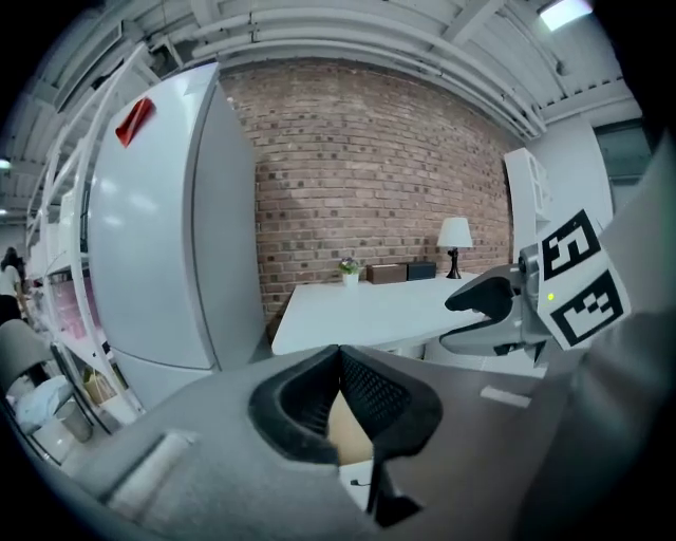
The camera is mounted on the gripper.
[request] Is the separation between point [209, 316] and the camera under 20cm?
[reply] no
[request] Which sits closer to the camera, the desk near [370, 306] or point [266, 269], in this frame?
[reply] desk near [370, 306]
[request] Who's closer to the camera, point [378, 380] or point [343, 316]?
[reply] point [378, 380]
